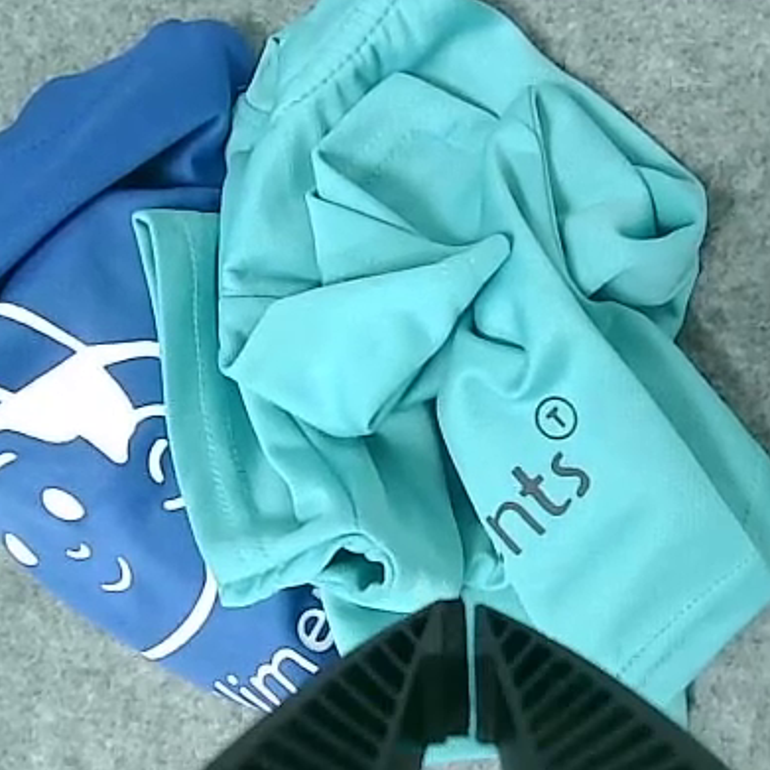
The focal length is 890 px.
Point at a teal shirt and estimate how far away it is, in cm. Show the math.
Pixel: (436, 396)
Edge pixels: (173, 453), (689, 300)
Size in pixels = √((689 − 173)² + (453 − 300)²) = 538 px
Physical size ≈ 14.9 cm
Distance from the camera = focal length × physical size ÷ size in pixels = 890 × 14.9 ÷ 538 = 24.6 cm
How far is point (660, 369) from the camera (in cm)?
23.5
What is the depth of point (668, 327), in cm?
25.3
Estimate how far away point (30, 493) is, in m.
0.24
